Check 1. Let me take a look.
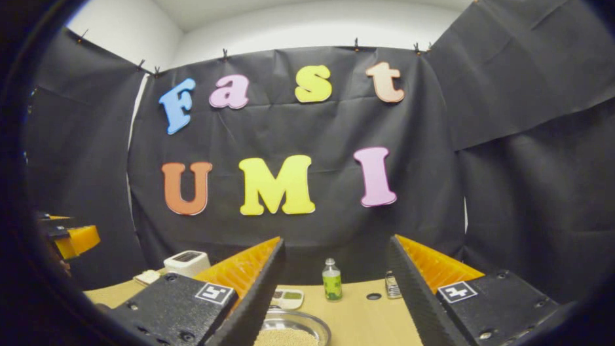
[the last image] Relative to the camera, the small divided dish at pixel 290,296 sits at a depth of 67.2 centimeters.
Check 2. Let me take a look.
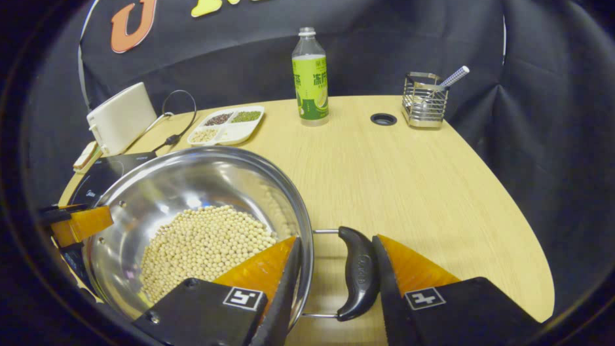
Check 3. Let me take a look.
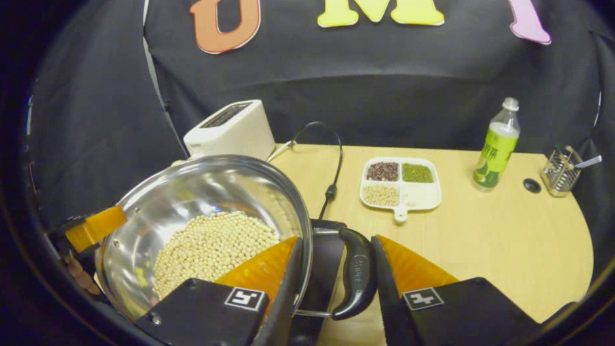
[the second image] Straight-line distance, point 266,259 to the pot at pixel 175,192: 19.8 centimeters.
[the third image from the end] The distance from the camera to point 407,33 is 156.7 centimeters.
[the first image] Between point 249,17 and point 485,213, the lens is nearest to point 485,213.
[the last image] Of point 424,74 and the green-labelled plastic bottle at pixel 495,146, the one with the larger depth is point 424,74.
